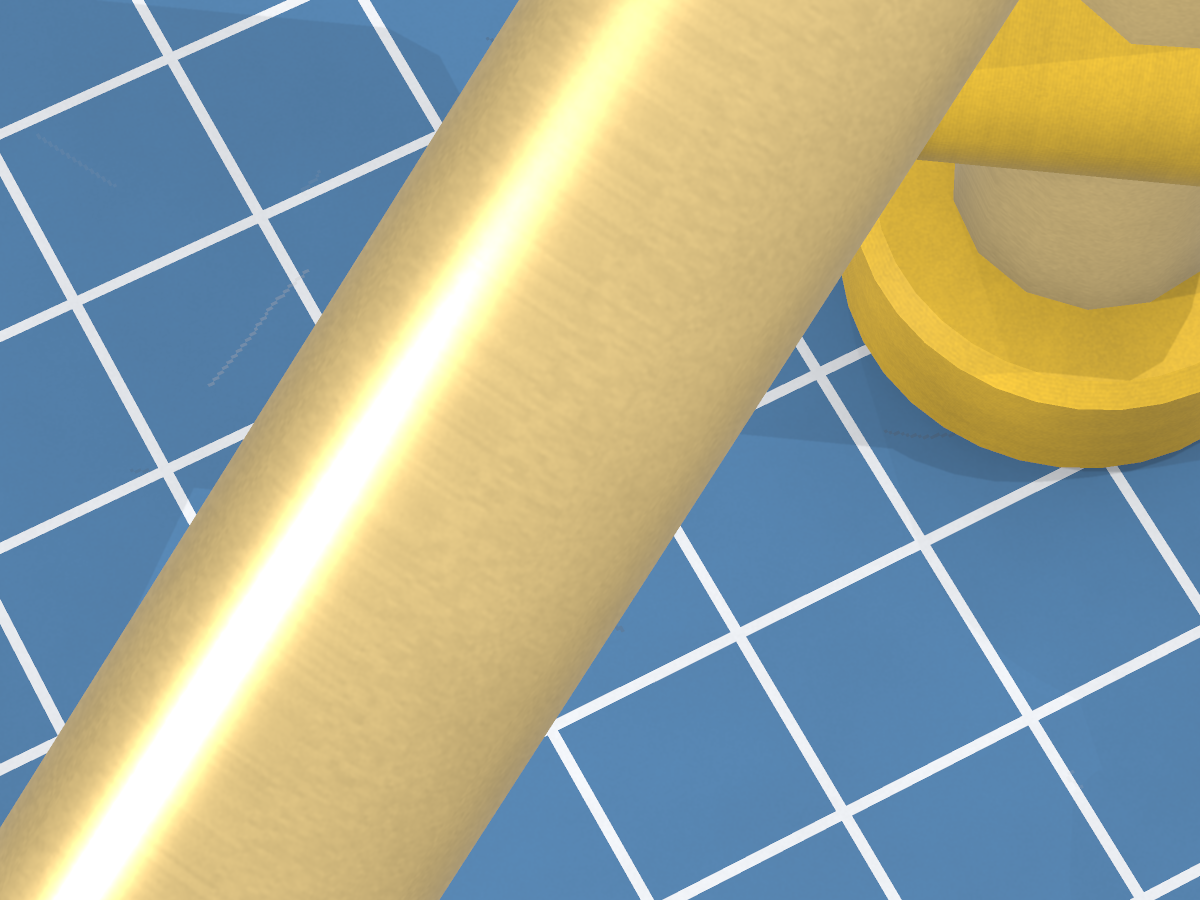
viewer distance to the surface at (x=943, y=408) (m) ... 0.809
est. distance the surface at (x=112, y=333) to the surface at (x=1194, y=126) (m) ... 0.228
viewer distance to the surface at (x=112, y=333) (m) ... 0.823
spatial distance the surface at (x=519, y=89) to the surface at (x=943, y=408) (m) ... 0.305
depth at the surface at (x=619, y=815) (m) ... 0.786
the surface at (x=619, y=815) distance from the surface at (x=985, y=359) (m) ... 0.109
